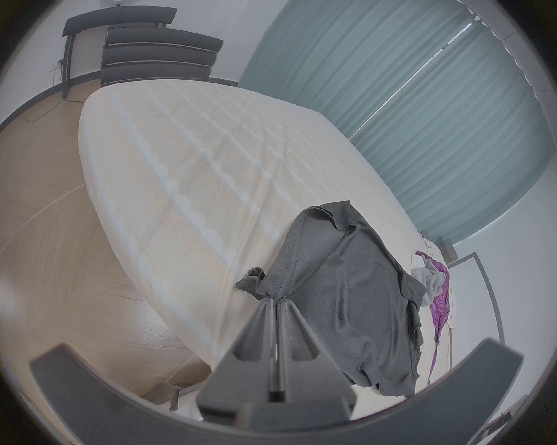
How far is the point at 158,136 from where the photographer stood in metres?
0.178

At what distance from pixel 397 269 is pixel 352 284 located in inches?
10.68

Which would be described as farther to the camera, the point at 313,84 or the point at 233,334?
the point at 313,84

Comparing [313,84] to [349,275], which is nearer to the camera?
[349,275]

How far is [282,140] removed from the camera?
375 millimetres

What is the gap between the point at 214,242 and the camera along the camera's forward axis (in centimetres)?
16.3

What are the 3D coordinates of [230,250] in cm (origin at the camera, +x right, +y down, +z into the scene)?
(-5.4, 3.2, 16.8)

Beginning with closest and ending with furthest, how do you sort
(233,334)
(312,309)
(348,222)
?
(233,334), (312,309), (348,222)

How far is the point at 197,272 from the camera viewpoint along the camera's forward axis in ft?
0.454

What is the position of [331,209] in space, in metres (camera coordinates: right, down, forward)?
(0.107, -0.027, 0.303)

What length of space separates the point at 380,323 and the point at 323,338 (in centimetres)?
17.8

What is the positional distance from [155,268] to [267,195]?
18.2cm

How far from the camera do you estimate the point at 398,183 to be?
1284 mm

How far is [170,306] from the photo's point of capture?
4.55 inches

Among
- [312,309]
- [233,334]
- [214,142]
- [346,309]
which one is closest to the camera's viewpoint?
[233,334]

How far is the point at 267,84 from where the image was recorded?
146.6 cm

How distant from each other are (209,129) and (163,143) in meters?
0.100

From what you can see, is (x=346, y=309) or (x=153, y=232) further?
(x=346, y=309)

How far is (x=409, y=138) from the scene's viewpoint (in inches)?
40.99

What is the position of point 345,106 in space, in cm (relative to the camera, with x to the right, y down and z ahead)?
(66.0, -114.2, 121.1)

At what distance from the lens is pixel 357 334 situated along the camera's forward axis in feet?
0.605

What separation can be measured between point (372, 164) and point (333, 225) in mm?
1497

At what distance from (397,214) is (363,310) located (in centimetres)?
82.0
